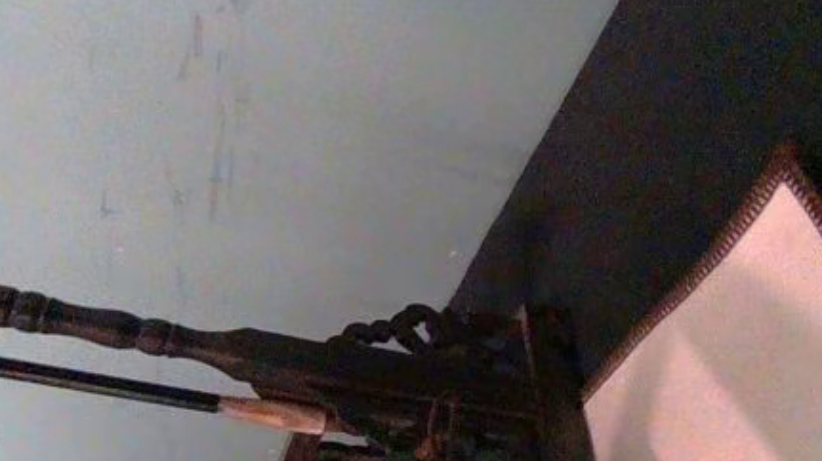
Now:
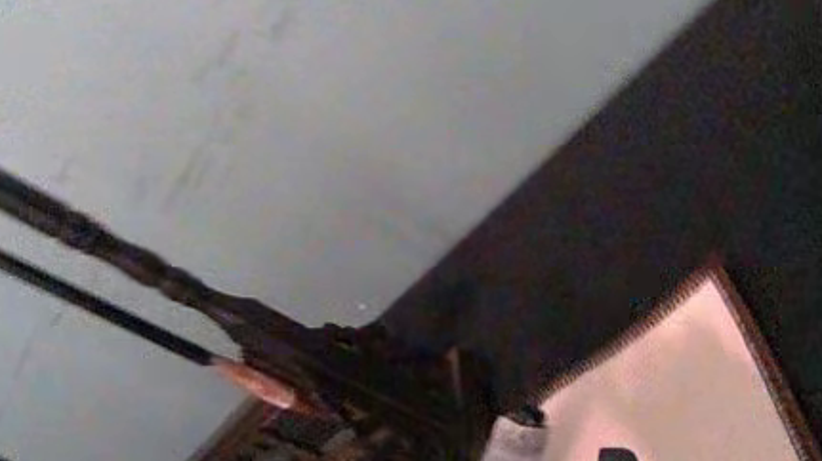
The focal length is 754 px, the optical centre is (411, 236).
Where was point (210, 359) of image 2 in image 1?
[219, 405]
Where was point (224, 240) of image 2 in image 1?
[283, 227]
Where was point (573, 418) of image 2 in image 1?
[655, 380]
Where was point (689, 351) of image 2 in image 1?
[773, 284]
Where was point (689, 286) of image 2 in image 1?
[761, 192]
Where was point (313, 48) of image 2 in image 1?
[282, 4]
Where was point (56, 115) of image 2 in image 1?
[72, 154]
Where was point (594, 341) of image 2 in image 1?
[669, 275]
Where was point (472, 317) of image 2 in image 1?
[549, 254]
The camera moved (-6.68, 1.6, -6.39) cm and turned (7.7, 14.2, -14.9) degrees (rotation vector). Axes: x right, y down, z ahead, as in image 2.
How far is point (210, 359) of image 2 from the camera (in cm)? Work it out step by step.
Same point in image 1: (219, 405)
Lens distortion: small
With the camera's turn undone = (219, 405) rotated by (-7.7, -14.2, 14.9) degrees = (-68, 449)
Shift in x = -68 - 210 = -278 px
Pixels from centre = -68 - 411 = -479 px
Depth = (focal length · move right - pixels from centre · move ahead) / shift = (754 · (-6.68) - (-479) · (-6.39)) / (-278) = (-5036.72 - 3060.81) / (-278) = -8097.53 / (-278) = 29.1 cm
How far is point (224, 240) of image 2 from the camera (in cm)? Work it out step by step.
Same point in image 1: (283, 227)
Lens distortion: small
With the camera's turn undone = (283, 227) rotated by (-7.7, -14.2, 14.9) degrees = (72, 270)
Shift in x = 72 - 224 = -152 px
Pixels from centre = 72 - 411 = -339 px
Depth = (focal length · move right - pixels from centre · move ahead) / shift = (754 · (-6.68) - (-339) · (-6.39)) / (-152) = (-5036.72 - 2166.21) / (-152) = -7202.93 / (-152) = 47.4 cm
